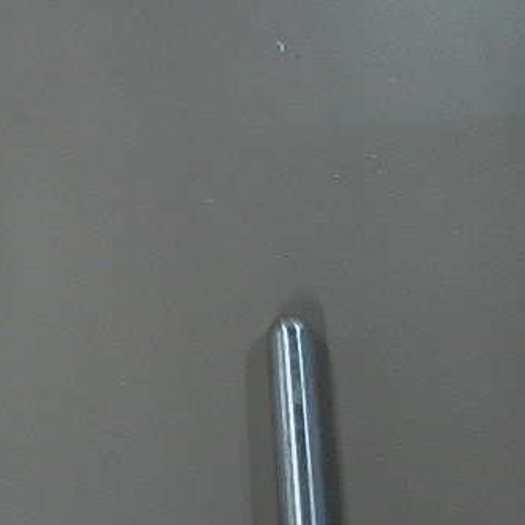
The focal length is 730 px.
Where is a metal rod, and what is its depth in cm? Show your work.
Pixel: (297, 401)
Edges: (277, 456), (320, 453)
Span in pixels = √((320 − 277)² + (456 − 453)²) = 43 px
Real span ≈ 2.1 cm
Distance = focal length × real span ÷ span in pixels = 730 × 2.1 ÷ 43 = 35.7 cm
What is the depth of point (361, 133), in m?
0.421
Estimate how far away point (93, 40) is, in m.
0.423
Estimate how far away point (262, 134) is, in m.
0.417
